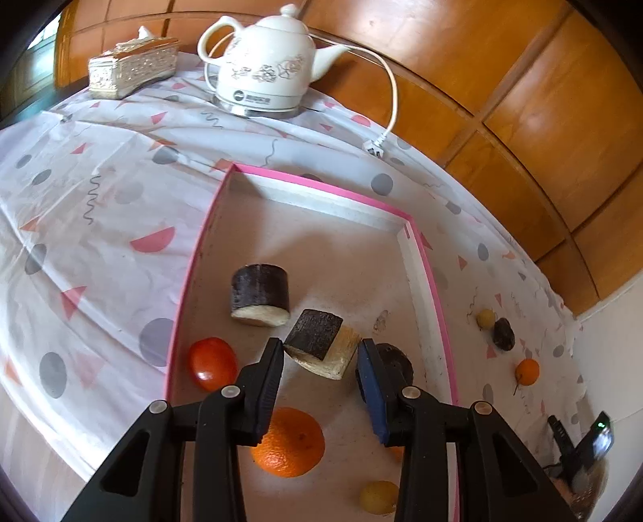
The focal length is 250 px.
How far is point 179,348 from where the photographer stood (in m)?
0.110

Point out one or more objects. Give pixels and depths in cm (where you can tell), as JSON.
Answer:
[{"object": "red tomato", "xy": [212, 363], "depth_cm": 11.0}, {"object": "small yellow fruit", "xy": [485, 318], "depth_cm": 25.2}, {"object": "dark fruit", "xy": [504, 333], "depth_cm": 24.7}, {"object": "tissue box", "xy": [133, 68]}, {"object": "small orange", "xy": [527, 371]}, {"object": "white kettle", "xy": [267, 68]}]

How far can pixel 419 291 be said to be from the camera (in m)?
0.212

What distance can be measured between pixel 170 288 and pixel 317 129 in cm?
32.2

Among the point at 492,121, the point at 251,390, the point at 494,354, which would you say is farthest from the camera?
the point at 492,121

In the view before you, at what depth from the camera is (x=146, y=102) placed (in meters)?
0.235

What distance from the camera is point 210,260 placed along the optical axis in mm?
161

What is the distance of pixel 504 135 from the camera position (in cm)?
30.6

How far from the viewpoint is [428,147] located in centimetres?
39.4

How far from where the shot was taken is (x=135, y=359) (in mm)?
111

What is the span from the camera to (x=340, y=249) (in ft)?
0.704

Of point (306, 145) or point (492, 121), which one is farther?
point (492, 121)

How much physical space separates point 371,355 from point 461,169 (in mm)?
471

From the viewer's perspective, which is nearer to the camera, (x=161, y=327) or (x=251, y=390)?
(x=251, y=390)

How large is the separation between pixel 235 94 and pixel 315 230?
257 millimetres

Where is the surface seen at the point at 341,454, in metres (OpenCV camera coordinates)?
(0.014, 0.111, 0.128)

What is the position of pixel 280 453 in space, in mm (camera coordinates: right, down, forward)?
(-18, 78, 91)

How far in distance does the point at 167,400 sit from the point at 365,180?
0.296 meters
